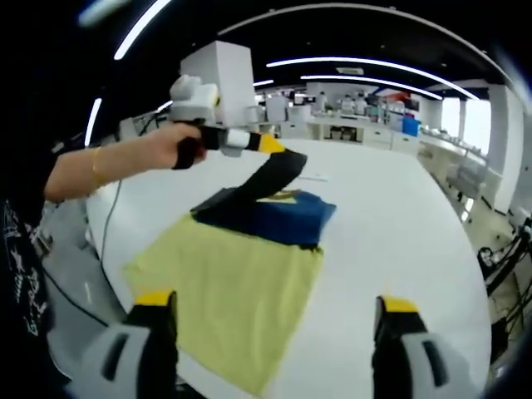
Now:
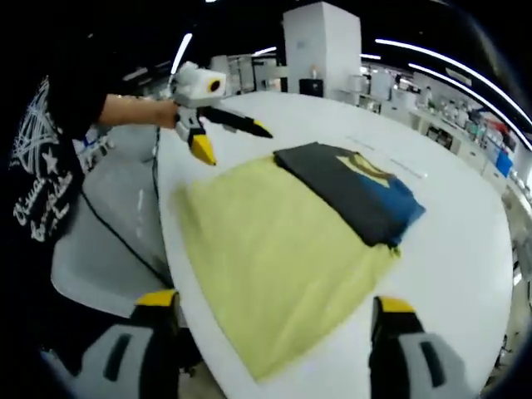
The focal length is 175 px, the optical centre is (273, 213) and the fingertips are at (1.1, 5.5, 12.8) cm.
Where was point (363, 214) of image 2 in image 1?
[281, 232]
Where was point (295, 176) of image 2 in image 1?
[214, 225]
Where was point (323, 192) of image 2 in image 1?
[242, 227]
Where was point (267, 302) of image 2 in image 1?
[230, 331]
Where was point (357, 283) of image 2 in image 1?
[294, 288]
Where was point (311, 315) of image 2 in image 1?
[268, 328]
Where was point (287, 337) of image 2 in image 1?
[259, 349]
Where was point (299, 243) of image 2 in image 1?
[236, 275]
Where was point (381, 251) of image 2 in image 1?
[304, 256]
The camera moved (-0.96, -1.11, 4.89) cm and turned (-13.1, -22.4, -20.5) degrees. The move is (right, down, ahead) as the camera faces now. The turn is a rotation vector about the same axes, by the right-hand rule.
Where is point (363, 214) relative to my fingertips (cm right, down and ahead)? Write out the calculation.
Same point in image 1: (281, 232)
Lens distortion: too large to triangulate
Depth by eye: about 25.5 cm
Right of the camera: about 14.4 cm
Down from the camera: about 0.3 cm
Offset = (right, down, depth) - fingertips = (14.4, 0.3, 25.5) - (1.1, 5.5, 12.8) = (13.3, -5.2, 12.7) cm
Between the fingers? no
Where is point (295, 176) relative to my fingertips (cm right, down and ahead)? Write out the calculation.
Same point in image 1: (214, 225)
Lens distortion: small
With the camera's turn undone = (214, 225) rotated by (13.1, 22.4, 20.5) degrees = (290, 177)
Shift in x = 290 - 295 = -5 px, too small to triangulate
Depth by eye: about 34.1 cm
Right of the camera = (x - centre x) * depth / focal length = (295 - 273) * 34.1 / 175 = 4.3 cm
Down from the camera = (y - centre y) * depth / focal length = (176 - 213) * 34.1 / 175 = -7.2 cm
Offset = (right, down, depth) - fingertips = (4.3, -7.2, 34.1) - (1.1, 5.5, 12.8) = (3.2, -12.7, 21.3) cm
Between the fingers? no
